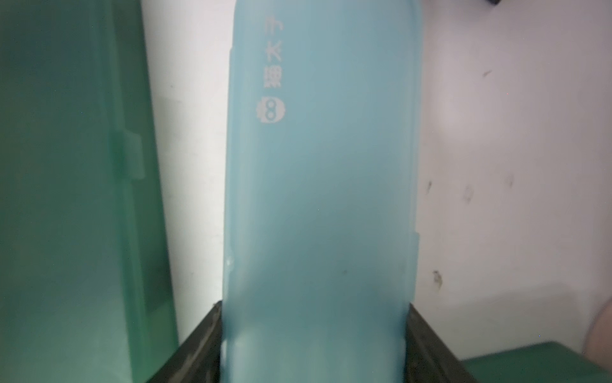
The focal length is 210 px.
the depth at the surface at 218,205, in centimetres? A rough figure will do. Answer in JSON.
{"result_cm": 10}
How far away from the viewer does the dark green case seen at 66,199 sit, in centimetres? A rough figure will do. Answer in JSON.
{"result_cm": 8}
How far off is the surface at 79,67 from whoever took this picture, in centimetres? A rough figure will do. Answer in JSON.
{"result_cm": 8}
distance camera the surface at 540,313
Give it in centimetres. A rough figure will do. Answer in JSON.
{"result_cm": 9}
